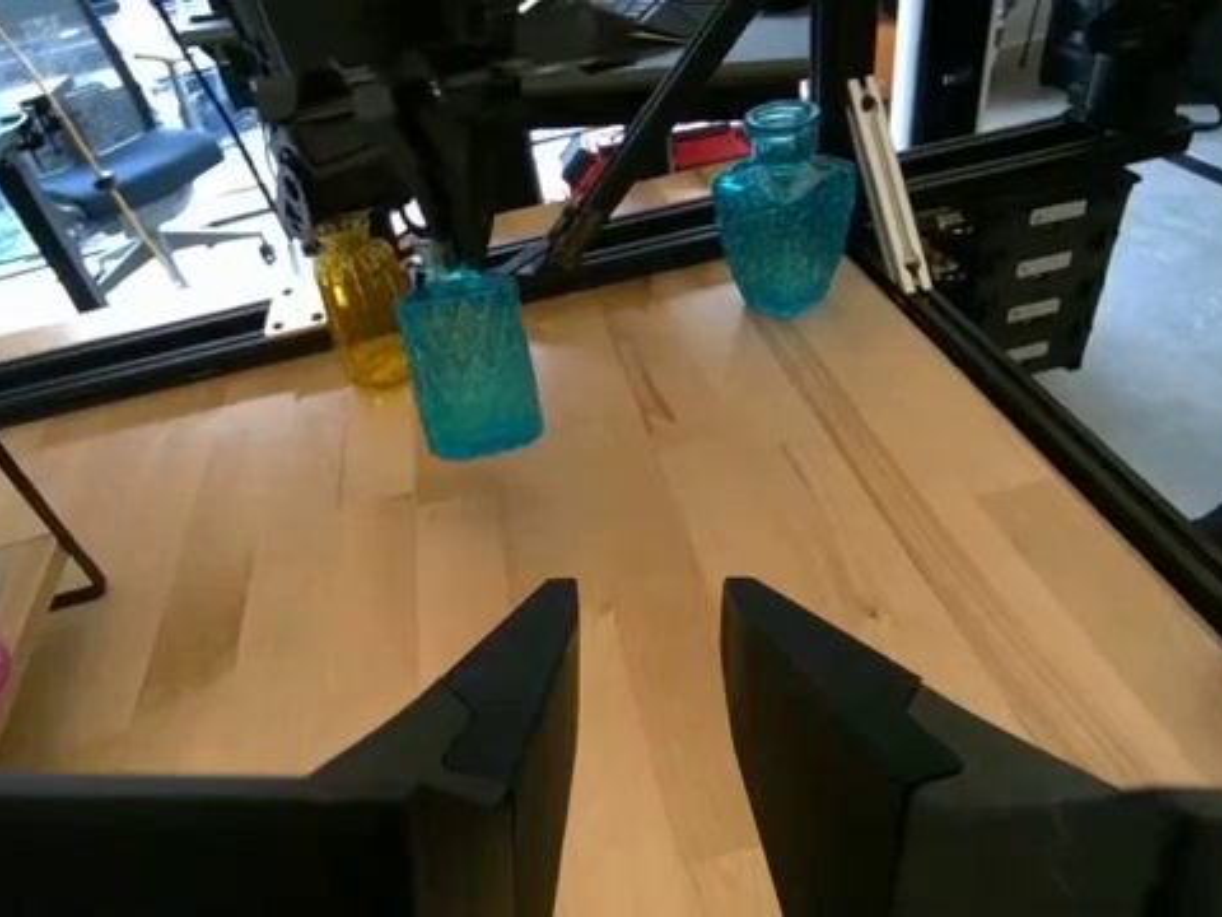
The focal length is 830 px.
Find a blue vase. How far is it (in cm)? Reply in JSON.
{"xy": [785, 194], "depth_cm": 49.6}
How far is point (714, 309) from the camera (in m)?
0.57
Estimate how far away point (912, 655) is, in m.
0.34
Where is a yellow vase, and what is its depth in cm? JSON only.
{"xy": [362, 276], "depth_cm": 52.3}
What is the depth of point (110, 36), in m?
2.61
